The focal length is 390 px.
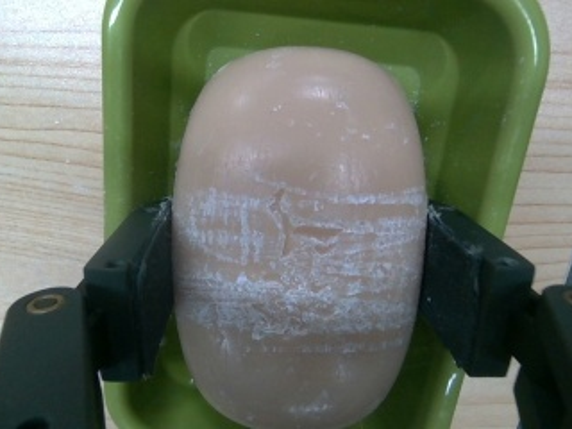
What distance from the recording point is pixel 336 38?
0.336 feet

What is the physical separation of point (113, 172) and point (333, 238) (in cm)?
5.1

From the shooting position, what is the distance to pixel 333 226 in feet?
0.235

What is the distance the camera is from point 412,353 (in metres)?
0.112

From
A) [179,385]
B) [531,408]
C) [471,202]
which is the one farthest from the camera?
[179,385]

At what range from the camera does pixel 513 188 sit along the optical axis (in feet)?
0.287

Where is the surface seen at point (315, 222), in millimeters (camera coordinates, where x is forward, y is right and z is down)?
(71, 5, 1)

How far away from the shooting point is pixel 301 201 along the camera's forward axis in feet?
0.229

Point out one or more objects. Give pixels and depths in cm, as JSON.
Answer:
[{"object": "green dish", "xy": [142, 115], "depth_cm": 8.8}, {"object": "soap bar", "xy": [297, 215], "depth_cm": 7.0}]

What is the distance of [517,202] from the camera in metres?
0.125

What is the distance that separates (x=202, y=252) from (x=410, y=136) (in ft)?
0.153

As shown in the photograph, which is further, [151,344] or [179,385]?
[179,385]

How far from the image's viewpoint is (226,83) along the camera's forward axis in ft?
0.248

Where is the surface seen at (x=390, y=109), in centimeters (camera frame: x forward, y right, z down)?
(7.5, 2.0, -2.0)

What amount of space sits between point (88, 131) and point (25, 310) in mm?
75

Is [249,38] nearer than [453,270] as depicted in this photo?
No

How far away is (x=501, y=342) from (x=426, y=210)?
2.8 cm

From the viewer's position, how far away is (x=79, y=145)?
12.0 cm
